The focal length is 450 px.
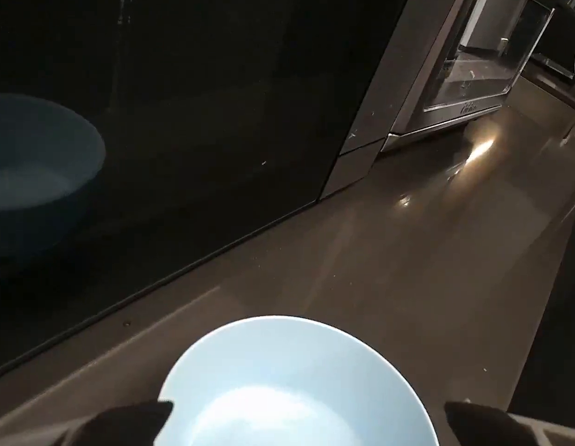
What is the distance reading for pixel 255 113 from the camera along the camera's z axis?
22.8cm

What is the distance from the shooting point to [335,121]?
1.002 feet

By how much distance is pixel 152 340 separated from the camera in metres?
0.230

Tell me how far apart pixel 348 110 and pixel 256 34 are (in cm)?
12.9

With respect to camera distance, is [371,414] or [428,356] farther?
[428,356]

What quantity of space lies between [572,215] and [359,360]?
0.541 m

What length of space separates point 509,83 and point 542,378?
2.379ft

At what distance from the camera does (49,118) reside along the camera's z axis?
0.140m

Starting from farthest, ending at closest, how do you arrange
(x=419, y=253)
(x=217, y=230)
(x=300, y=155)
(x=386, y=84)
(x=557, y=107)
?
(x=557, y=107)
(x=419, y=253)
(x=386, y=84)
(x=300, y=155)
(x=217, y=230)

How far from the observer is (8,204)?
5.68 inches

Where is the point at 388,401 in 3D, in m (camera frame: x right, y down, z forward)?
(0.048, 0.084, 0.203)

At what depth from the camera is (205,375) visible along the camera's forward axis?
19.1cm

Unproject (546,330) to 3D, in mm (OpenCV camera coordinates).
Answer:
(598, 236, 961)

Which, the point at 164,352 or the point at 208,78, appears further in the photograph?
the point at 164,352

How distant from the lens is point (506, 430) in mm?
85

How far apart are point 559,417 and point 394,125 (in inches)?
38.69

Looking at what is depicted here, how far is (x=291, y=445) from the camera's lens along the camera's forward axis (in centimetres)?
20.6

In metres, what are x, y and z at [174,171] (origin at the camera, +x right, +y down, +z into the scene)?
(-0.050, -0.024, 0.204)

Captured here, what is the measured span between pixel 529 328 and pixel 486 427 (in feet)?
1.017

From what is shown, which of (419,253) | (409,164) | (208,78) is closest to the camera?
(208,78)

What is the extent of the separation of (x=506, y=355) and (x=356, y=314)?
0.410 feet

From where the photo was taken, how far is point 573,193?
26.67 inches

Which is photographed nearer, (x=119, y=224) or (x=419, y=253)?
(x=119, y=224)
